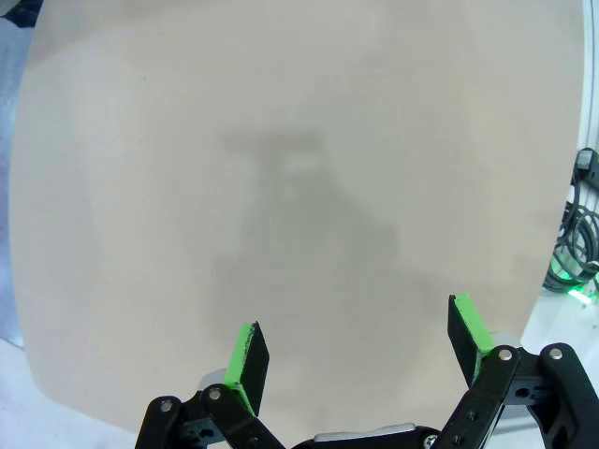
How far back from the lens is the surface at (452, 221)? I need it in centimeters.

Estimated at 29 cm.

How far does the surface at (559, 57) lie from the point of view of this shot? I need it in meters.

Close to 0.25 m.

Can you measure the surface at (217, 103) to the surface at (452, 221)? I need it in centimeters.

Roughly 23 cm.

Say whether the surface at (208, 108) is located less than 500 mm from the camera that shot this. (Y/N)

Y

